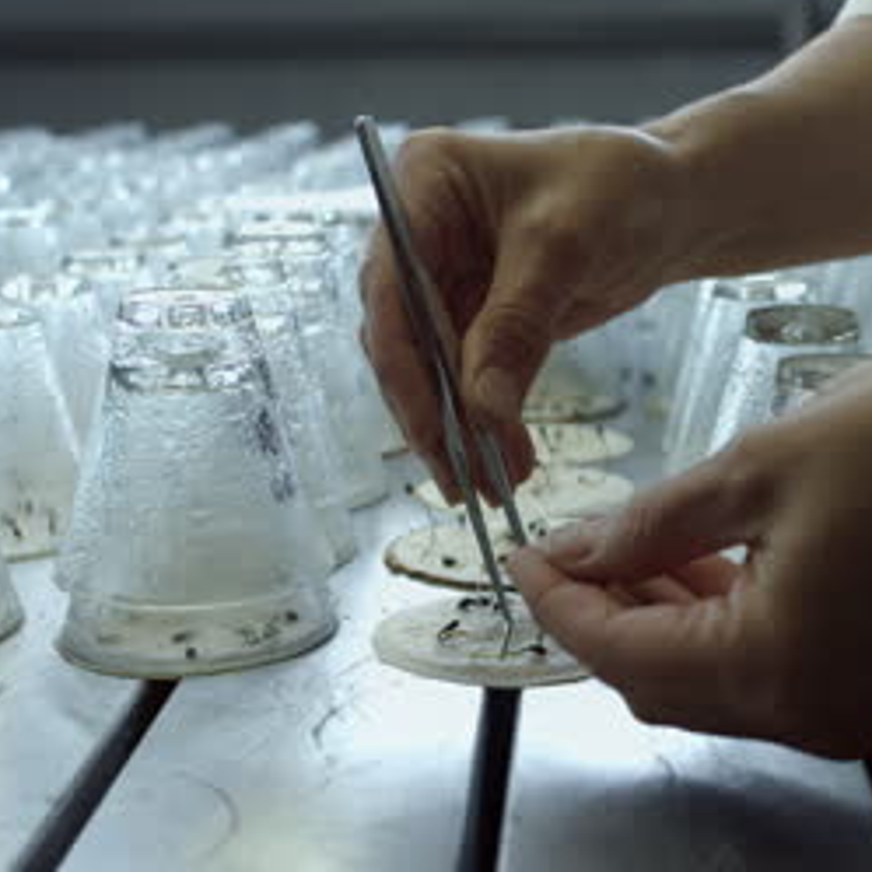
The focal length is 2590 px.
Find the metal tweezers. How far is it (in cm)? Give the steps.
Pixel: (446, 376)
Edge pixels: (362, 117), (509, 649)
Size in pixels = √((509 − 362)² + (649 − 117)²) = 552 px
Physical size ≈ 14.5 cm
Depth = focal length × physical size ÷ size in pixels = 2590 × 14.5 ÷ 552 = 68.0 cm
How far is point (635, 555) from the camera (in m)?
0.60
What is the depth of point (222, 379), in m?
0.68
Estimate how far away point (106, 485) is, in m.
0.68
